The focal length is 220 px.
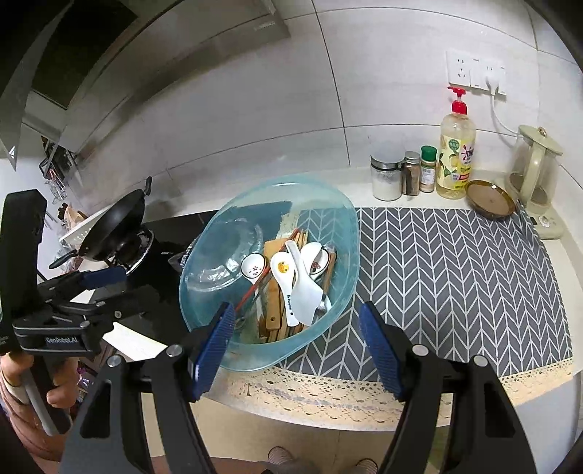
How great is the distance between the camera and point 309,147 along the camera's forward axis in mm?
533

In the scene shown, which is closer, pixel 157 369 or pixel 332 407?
pixel 157 369

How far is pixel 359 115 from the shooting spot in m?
0.442

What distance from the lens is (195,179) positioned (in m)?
0.671

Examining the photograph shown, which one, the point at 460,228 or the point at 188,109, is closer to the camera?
the point at 460,228

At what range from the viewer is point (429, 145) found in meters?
0.444

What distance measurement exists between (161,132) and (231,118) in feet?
0.868

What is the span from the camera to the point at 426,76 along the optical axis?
321 mm

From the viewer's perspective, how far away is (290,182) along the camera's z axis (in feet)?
1.360

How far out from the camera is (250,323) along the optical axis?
13.28 inches

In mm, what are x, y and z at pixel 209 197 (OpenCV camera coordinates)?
(-297, -171, 702)

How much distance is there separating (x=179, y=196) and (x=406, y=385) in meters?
0.860

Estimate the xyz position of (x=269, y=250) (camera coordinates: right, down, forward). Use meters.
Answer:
(-0.056, 0.004, 0.445)

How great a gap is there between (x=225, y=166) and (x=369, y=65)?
0.484 metres

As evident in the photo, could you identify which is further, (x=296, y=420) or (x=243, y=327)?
(x=243, y=327)

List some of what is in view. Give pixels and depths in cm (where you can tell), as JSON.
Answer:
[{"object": "grey-and-white herringbone mat", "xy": [454, 277], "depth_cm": 31.5}, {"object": "pale blue see-through basin", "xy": [327, 205]}]

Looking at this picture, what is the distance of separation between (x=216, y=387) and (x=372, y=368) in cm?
24.4

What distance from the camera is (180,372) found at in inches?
2.76
